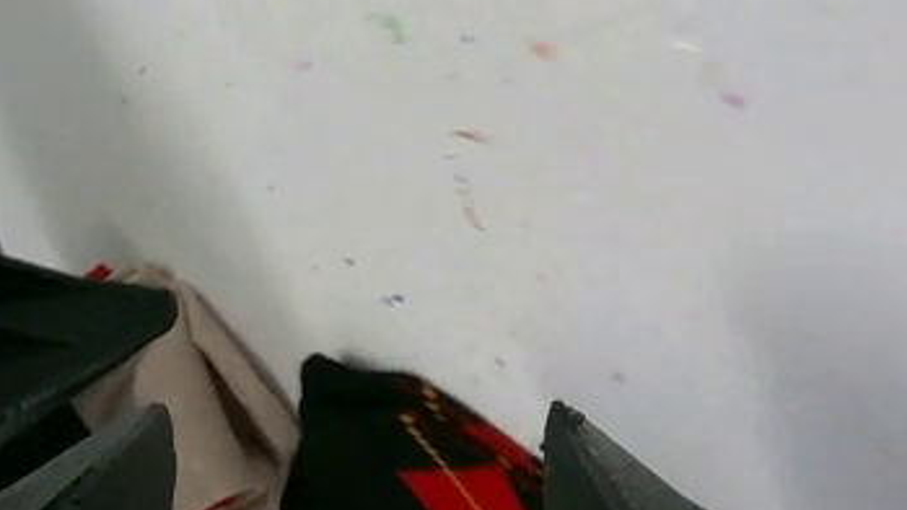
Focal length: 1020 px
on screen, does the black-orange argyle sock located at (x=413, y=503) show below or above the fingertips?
below

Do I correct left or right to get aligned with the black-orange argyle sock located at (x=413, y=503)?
right

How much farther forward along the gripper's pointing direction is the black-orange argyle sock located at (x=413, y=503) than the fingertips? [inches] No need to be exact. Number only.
2

